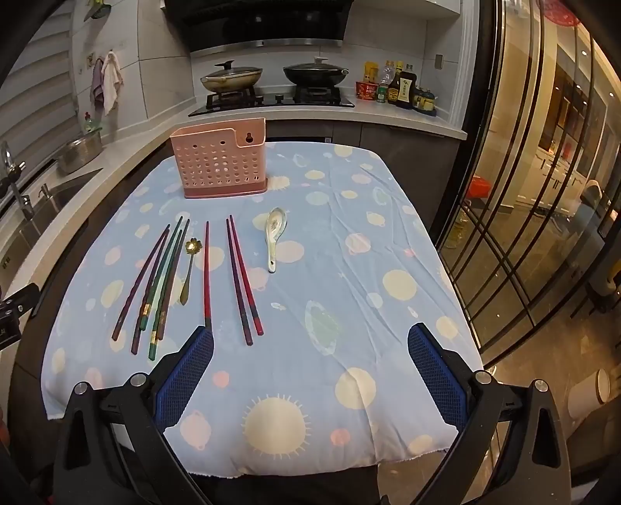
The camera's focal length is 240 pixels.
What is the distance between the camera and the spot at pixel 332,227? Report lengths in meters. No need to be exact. 0.40 m.
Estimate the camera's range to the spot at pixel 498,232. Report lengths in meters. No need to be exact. 0.82 m.
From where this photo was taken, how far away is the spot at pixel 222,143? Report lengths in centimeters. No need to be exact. 38 cm.
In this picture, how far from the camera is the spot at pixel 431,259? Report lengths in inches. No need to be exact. 14 in.
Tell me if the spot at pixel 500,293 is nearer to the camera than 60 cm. No.
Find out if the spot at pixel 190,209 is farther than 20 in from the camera No.
